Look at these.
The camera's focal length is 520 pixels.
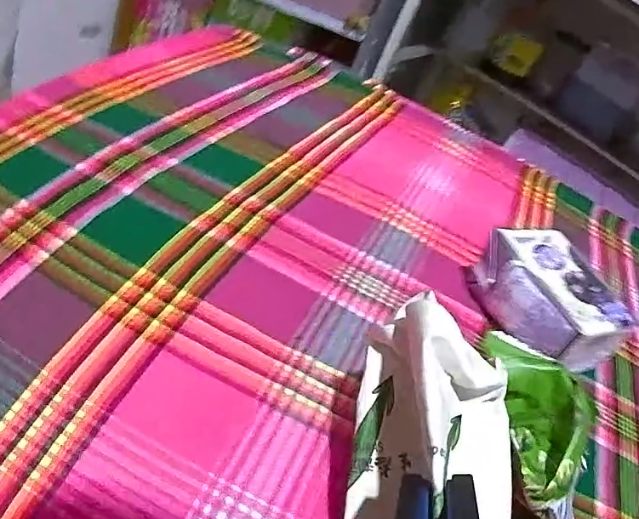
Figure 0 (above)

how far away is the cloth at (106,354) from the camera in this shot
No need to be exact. 17 cm
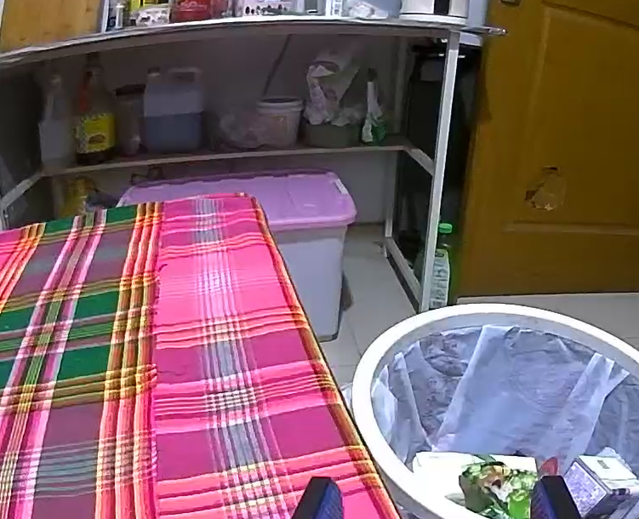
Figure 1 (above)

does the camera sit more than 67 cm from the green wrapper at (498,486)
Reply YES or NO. NO
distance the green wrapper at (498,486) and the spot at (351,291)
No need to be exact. 116 cm
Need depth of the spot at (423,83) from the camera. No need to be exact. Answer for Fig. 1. 135 cm
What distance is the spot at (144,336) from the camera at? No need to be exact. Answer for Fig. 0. 18 cm
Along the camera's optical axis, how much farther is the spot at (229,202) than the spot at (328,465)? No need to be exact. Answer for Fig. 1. 35 cm
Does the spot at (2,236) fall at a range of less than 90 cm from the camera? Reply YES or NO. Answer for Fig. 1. YES
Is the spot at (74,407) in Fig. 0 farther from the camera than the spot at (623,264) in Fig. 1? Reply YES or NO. NO
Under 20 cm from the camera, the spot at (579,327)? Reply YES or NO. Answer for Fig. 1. NO
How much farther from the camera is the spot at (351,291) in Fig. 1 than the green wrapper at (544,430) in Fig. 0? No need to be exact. 129 cm
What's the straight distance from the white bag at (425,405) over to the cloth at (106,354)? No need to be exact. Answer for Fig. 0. 12 cm
